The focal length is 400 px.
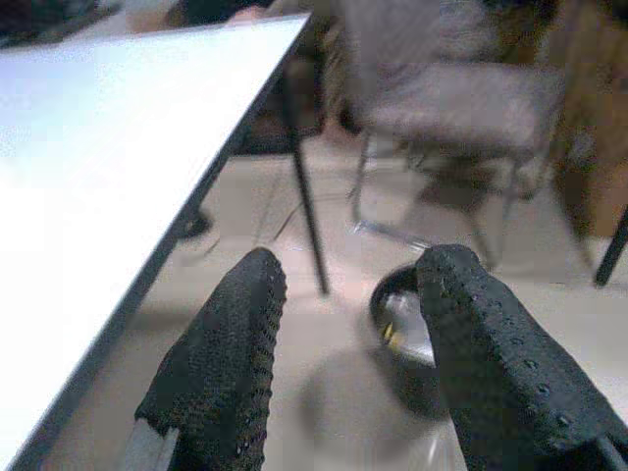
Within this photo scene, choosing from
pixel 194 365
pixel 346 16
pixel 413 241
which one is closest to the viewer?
pixel 194 365

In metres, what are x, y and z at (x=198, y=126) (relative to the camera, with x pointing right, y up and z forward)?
(-0.123, 0.113, 0.409)

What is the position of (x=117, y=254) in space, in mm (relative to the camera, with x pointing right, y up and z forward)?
(-140, -13, 278)

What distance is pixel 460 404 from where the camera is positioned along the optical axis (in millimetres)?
76

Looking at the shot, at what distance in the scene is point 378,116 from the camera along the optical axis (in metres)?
0.99

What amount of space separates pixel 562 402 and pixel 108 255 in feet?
0.94

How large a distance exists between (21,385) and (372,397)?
0.79 meters

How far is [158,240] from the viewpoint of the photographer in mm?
286

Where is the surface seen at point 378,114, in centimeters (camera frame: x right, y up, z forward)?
(14.7, 30.1, 99.1)

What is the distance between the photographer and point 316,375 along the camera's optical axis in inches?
37.02

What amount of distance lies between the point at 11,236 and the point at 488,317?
36.2cm

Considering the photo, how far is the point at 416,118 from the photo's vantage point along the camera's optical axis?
94.3 cm

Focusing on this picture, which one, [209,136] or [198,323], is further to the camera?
[209,136]

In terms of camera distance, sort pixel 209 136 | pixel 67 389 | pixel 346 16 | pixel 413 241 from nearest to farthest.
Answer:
pixel 67 389 → pixel 209 136 → pixel 346 16 → pixel 413 241

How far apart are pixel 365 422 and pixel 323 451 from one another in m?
0.11

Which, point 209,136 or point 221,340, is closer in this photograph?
point 221,340

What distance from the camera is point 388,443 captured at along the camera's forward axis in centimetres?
82.8

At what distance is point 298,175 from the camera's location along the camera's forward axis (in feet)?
2.72

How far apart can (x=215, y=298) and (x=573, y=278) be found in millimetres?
1170

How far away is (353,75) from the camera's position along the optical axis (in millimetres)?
968

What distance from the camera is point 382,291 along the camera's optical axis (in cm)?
80.6

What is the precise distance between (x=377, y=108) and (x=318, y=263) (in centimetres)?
41.4

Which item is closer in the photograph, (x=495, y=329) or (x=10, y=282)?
(x=495, y=329)
